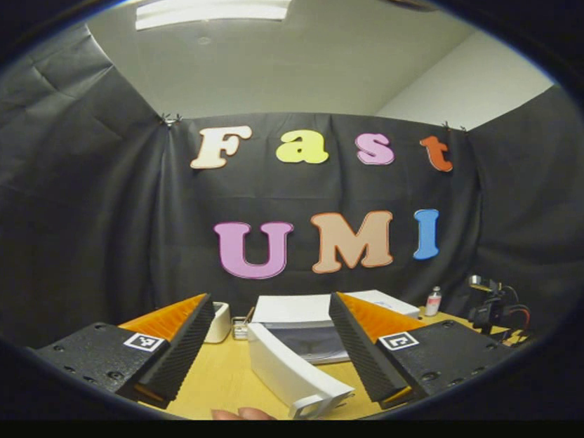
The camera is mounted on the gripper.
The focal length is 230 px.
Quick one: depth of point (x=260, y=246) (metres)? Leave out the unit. 0.760
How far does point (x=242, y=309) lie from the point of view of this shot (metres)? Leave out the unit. 0.728
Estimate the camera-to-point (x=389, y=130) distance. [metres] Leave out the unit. 0.810
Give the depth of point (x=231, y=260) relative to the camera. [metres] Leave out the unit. 0.744
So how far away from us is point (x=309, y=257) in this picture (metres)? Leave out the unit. 0.764
